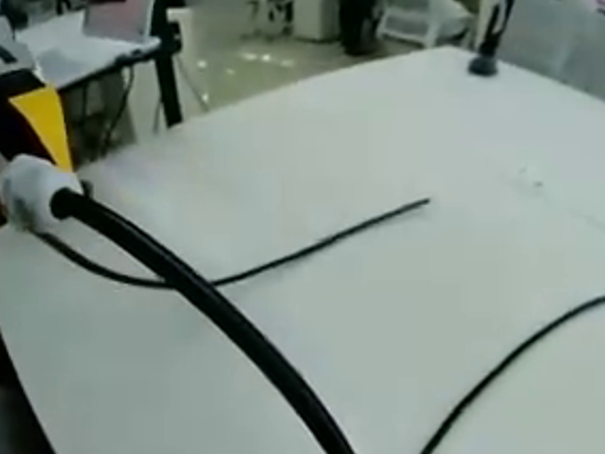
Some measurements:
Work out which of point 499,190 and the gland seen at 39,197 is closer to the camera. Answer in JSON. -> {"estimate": "gland seen at 39,197"}
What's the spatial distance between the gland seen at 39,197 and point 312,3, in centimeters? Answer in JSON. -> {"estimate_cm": 417.1}
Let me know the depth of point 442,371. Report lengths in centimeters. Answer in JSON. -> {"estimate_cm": 31.8}
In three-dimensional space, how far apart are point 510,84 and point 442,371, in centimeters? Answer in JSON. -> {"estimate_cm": 81.6}
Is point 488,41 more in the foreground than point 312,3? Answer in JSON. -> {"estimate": true}
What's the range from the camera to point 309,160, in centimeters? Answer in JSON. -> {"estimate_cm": 59.0}
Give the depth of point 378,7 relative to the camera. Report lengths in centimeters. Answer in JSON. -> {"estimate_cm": 318.7}
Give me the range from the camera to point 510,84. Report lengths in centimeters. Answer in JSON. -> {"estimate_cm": 90.5}
